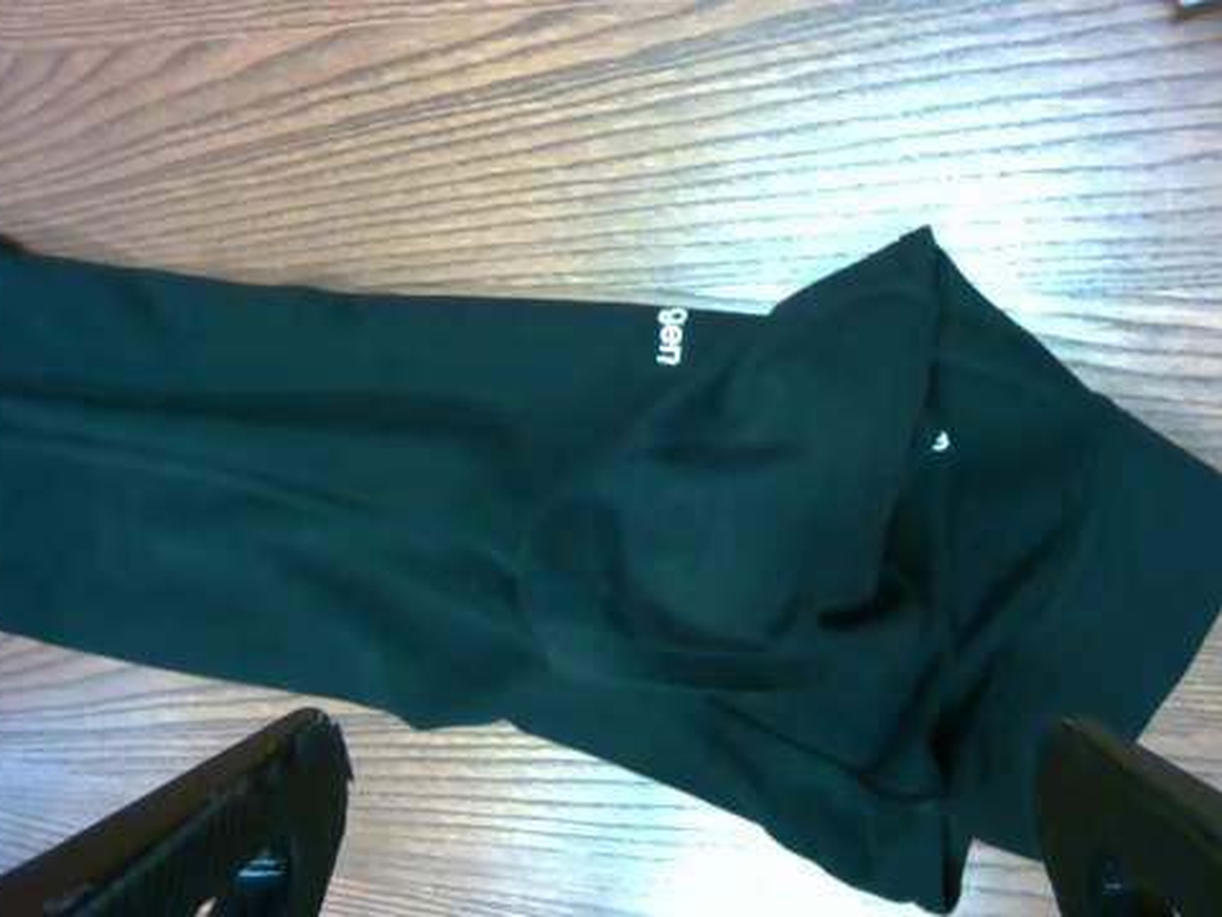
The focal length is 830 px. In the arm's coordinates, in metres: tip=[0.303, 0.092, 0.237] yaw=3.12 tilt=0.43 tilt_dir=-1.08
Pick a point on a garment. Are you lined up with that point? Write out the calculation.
Garment: pixel (518, 510)
Where the gripper would land: (816, 517)
Gap right in the image ≈ -0.121 m
Gap up in the image ≈ -0.003 m
Image right, in the arm's axes = (cos(yaw), sin(yaw)) = (cos(3.12), sin(3.12)) = (-1.000, 0.022)
Image up, in the arm's axes = (-sin(yaw), cos(yaw)) = (-0.022, -1.000)
Move = gap right · image right + gap up · image up = -0.121 · (-1.000, 0.022) + (-0.003) · (-0.022, -1.000) = (0.121, 0.000) m
New position = tip + move = (0.303, 0.092) + (0.121, 0.000) = (0.424, 0.092) m
Distance to move = √(0.121² + 0.000²) = 0.121 m
Lined up (within 0.02 m)? 0.121 ≥ 0.02, so no
